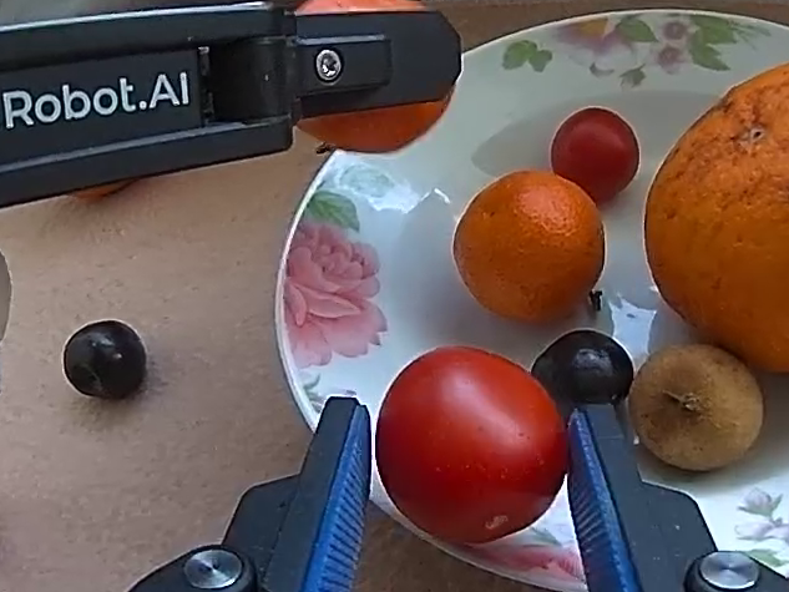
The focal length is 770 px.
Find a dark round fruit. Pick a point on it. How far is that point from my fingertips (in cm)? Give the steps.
Where the fingertips would meet: at (467, 441), depth ≈ 12.9 cm
Dark round fruit: at (581, 369), depth ≈ 15.9 cm
Forward = object depth - fingertip depth = 15.9 - 12.9 = 3.0 cm
Right of the fingertips ≈ 2.4 cm
Down from the fingertips ≈ -0.7 cm
Total distance = sqrt(forward^2 + right^2 + down^2) = sqrt(3.0^2 + 2.4^2 + (-0.7)^2) = 3.9 cm
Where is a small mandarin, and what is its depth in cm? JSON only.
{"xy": [530, 244], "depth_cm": 17.4}
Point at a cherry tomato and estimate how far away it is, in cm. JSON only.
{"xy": [593, 150], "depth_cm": 20.7}
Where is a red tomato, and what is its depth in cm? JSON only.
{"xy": [473, 460], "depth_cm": 10.8}
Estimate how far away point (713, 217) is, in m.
0.145
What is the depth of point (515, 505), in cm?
11.0
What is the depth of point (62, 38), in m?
0.070
